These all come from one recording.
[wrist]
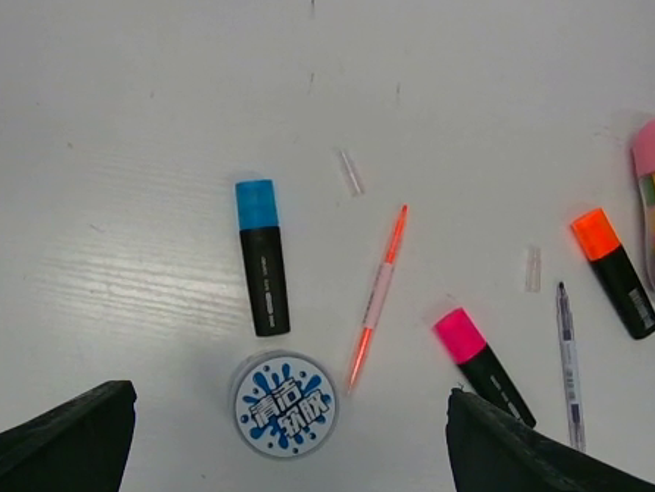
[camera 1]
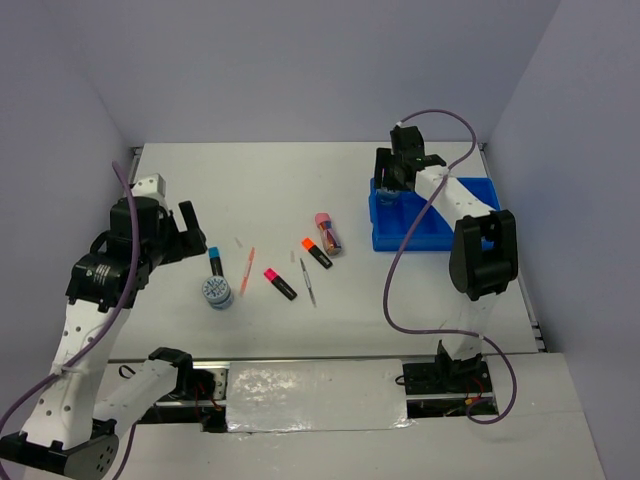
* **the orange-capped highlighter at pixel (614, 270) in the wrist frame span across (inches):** 1.0
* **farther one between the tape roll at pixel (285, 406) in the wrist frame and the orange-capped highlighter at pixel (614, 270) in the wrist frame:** orange-capped highlighter
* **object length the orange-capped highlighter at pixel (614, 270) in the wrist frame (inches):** 4.1
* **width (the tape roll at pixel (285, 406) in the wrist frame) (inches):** 2.3
